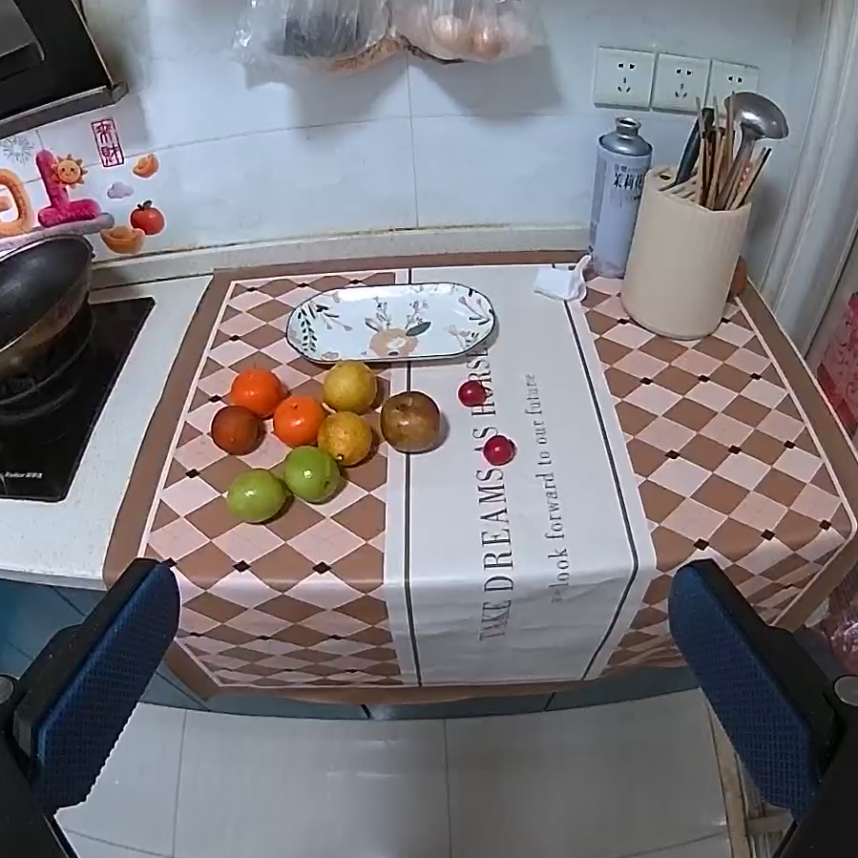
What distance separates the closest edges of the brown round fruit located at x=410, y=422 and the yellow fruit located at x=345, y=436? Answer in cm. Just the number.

1.1

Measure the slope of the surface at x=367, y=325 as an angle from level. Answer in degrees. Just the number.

1

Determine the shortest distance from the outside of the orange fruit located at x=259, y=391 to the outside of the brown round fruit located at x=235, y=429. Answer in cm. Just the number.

1.6

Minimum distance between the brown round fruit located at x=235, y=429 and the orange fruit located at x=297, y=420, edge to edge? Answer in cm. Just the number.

2.4

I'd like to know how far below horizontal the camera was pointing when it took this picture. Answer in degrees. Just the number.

49

